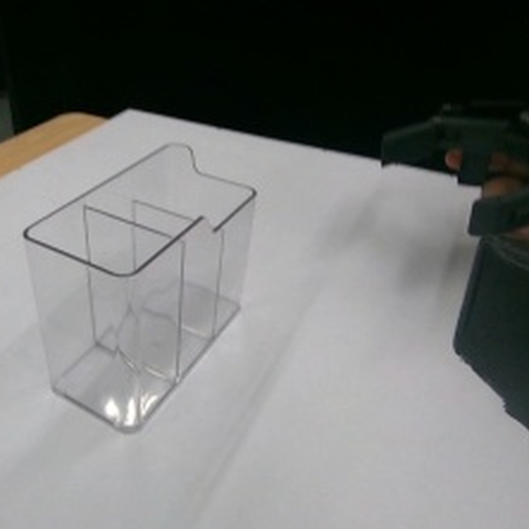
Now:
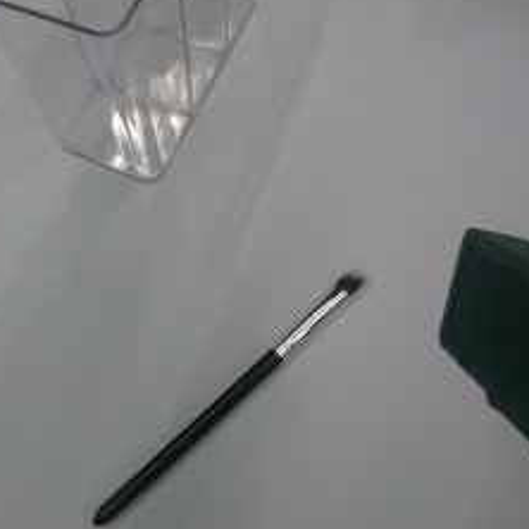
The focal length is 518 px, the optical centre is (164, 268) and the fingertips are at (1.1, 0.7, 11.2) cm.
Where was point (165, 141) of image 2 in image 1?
[148, 400]
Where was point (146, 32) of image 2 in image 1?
[148, 313]
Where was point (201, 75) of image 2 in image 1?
[188, 352]
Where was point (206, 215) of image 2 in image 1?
[176, 475]
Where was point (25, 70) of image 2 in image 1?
[42, 319]
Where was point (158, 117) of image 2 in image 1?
[145, 379]
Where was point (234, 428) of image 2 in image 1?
out of view
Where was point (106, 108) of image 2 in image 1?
[101, 362]
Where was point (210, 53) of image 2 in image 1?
[198, 338]
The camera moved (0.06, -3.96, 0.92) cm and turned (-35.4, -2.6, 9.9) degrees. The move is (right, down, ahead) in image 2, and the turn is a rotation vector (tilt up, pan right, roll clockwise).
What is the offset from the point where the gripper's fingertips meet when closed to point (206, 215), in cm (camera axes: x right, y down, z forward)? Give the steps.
In image 1: (176, 475)
Lens distortion: small
With the camera's turn undone = (176, 475) rotated by (35.4, 2.6, -9.9) degrees = (205, 137)
Parallax in y = 137 − 215 = -78 px
Pixels from centre = 137 − 268 = -131 px
Depth = (focal length × move down − pixels from centre × move ahead) / parallax = (518 × (-3.96) − (-131) × 0.92) / (-78) = (-2051.28 − (-120.52)) / (-78) = -1930.76 / (-78) = 24.8 cm
Right of the camera = (x − centre x) × depth / focal length = (206 − 164) × 24.8 / 518 = 2.0 cm
Down from the camera = (y − centre y) × depth / focal length = (215 − 268) × 24.8 / 518 = -2.5 cm
Offset = (right, down, depth) − fingertips = (2.0, -2.5, 24.8) − (1.1, 0.7, 11.2) = (0.9, -3.2, 13.6) cm
Between the fingers? no
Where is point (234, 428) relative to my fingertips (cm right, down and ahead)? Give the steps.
In image 1: out of view, so can't triangulate
Estimated depth ≈ 21.6 cm
Right of the camera = (x − centre x) × depth / focal length = (234 − 164) × 21.6 / 518 = 2.9 cm
Down from the camera = (y − centre y) × depth / focal length = (428 − 268) × 21.6 / 518 = 6.7 cm
Offset = (right, down, depth) − fingertips = (2.9, 6.7, 21.6) − (1.1, 0.7, 11.2) = (1.8, 6.0, 10.4) cm
Between the fingers? no
